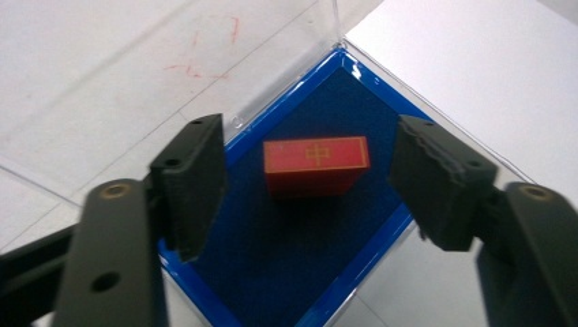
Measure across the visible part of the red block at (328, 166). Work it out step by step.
Actual span ≈ 3.2 cm
Endpoints: (265, 170), (368, 165)
Apparent span = √((368 - 265)² + (170 - 165)²) = 103 px
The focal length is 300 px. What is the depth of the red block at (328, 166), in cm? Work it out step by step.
Depth = focal length × actual span / apparent span = 300 × 3.2 / 103 = 9.3 cm
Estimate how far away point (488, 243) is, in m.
0.069
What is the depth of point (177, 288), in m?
0.132
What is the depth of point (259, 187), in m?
0.132
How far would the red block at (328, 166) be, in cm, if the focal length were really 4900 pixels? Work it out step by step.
Depth = focal length × actual span / apparent span = 4900 × 3.2 / 103 = 152.2 cm
